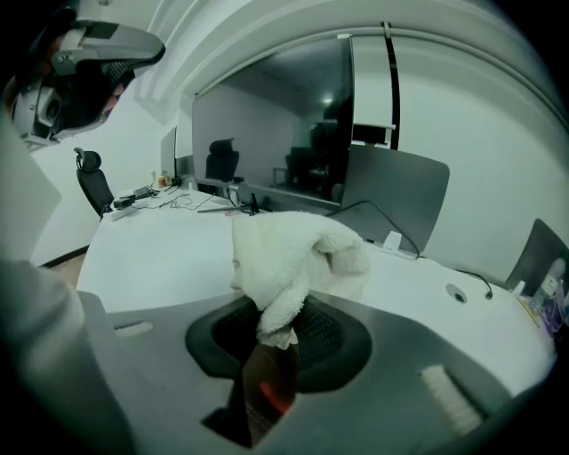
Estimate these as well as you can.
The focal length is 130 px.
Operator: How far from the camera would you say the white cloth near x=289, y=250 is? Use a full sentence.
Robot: From the viewpoint of this photo, the white cloth near x=289, y=250 is 3.5 inches away.
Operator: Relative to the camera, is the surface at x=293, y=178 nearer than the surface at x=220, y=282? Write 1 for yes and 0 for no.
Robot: 0
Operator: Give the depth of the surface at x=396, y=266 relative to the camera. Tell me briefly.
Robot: The surface at x=396, y=266 sits 9.8 inches from the camera.
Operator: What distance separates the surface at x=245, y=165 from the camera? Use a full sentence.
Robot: The surface at x=245, y=165 has a depth from the camera of 12.8 inches.
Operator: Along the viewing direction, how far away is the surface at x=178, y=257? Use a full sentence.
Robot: In camera coordinates, the surface at x=178, y=257 has a depth of 9.0 inches.
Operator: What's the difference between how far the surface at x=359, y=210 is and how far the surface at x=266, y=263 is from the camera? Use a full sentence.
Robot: Along the optical axis, the surface at x=359, y=210 is offset behind the surface at x=266, y=263 by 9.1 inches.
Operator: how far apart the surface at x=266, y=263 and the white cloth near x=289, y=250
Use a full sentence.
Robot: The estimated distance from the white cloth near x=289, y=250 to the surface at x=266, y=263 is 0.7 inches.
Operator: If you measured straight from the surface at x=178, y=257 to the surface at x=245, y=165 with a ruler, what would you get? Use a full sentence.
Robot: The vector from the surface at x=178, y=257 to the surface at x=245, y=165 has a length of 10.6 inches.
